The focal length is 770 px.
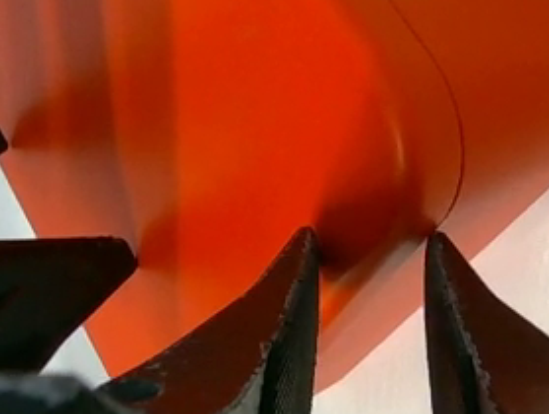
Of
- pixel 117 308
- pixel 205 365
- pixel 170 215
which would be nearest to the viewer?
pixel 205 365

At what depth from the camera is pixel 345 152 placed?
0.132 meters

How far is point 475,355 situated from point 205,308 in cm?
11.0

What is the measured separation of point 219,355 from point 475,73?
68 mm

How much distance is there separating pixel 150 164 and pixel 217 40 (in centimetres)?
5.0

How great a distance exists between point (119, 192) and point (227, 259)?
0.051m

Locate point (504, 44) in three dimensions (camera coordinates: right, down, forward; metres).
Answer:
(0.042, -0.030, 0.137)

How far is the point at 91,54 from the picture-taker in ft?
0.665

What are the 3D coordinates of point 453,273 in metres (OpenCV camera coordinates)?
(0.029, 0.011, 0.123)

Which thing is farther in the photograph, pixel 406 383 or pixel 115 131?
pixel 406 383

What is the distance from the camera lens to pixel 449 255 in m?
0.132

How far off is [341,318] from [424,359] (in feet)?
0.297

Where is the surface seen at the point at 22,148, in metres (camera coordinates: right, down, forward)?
(-0.083, -0.020, 0.269)

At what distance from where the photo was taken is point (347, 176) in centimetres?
13.4

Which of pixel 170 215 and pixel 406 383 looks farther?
pixel 406 383

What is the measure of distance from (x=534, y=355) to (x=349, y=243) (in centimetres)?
5.4

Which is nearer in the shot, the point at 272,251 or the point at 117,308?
the point at 272,251

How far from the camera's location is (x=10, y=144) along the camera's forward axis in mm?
278

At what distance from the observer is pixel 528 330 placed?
9.8 cm

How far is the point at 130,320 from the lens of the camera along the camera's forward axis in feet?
0.765

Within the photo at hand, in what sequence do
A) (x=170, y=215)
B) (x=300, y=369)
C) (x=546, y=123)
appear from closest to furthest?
1. (x=300, y=369)
2. (x=546, y=123)
3. (x=170, y=215)

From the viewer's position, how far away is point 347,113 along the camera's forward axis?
0.422ft

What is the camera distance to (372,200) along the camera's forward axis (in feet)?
0.426
